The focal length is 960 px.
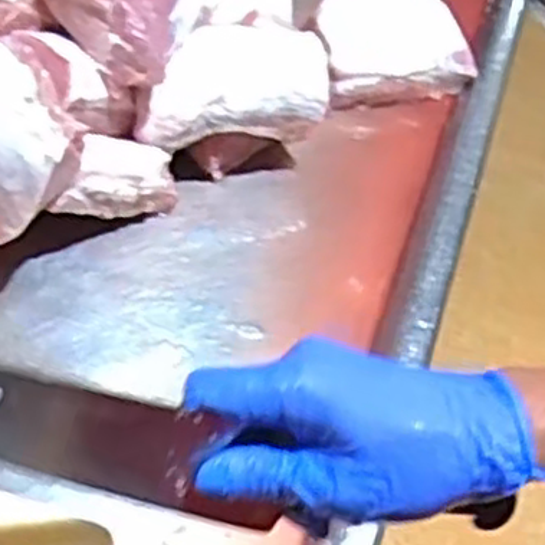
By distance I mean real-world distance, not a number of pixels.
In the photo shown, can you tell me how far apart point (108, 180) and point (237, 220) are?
0.142 metres

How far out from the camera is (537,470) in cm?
39.6

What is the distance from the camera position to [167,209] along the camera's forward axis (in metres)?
0.862

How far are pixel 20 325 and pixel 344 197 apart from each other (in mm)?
335

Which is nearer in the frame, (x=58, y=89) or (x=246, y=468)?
(x=246, y=468)

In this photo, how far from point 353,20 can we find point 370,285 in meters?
0.312

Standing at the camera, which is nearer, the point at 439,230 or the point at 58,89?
the point at 58,89

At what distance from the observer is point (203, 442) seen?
0.409 meters

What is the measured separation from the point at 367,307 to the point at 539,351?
1.309m

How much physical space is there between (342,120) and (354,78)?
0.045 meters

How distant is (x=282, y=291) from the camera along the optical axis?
80.3 cm

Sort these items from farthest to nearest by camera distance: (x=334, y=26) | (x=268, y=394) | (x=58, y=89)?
1. (x=334, y=26)
2. (x=58, y=89)
3. (x=268, y=394)

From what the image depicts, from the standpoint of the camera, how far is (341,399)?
399 millimetres

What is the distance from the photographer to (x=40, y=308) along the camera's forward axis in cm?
76.3

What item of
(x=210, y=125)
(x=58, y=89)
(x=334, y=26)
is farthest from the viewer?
(x=334, y=26)

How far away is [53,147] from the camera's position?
0.696m

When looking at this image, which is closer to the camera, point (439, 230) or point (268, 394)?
point (268, 394)

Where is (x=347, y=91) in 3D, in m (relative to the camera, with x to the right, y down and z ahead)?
(0.075, -0.183, 0.974)

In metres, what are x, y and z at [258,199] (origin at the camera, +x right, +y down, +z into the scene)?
(-0.013, -0.068, 0.884)

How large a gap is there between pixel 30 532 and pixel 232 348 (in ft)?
1.111

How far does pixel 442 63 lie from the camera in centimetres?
98.6

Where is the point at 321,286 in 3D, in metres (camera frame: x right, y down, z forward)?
(0.040, 0.012, 0.815)

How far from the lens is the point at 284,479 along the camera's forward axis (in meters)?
0.402
